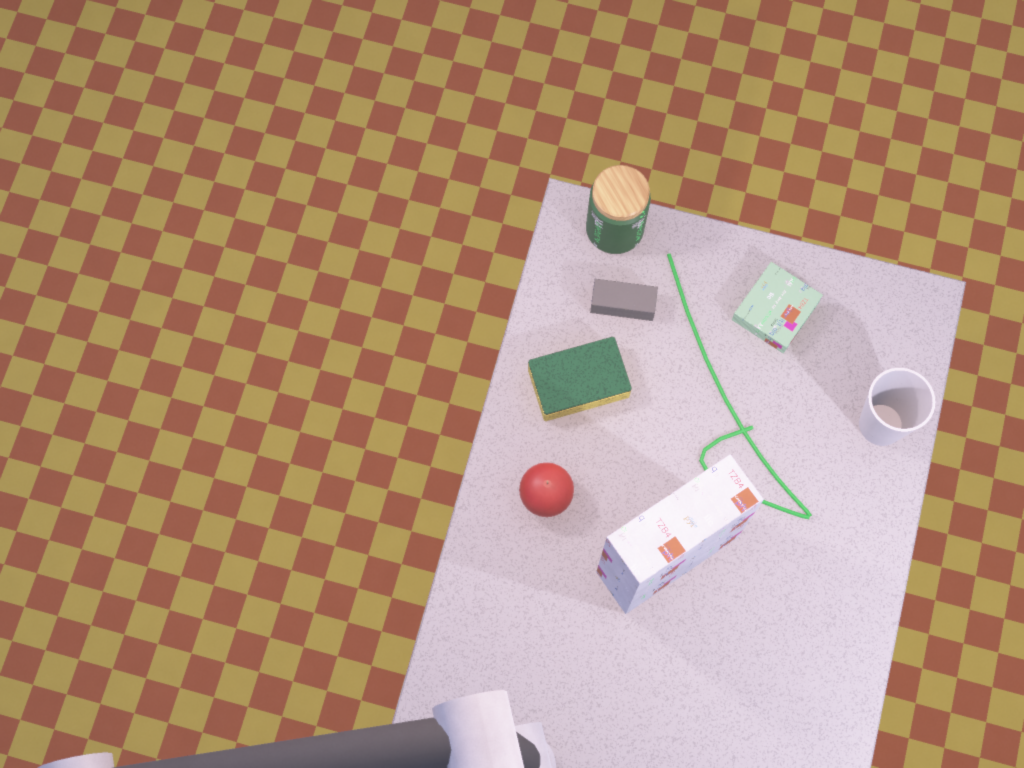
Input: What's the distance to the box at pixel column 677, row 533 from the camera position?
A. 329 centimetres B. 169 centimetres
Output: B.
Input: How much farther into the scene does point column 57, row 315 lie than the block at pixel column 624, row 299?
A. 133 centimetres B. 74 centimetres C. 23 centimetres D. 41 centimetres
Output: B.
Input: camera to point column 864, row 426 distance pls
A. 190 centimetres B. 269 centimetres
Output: A.
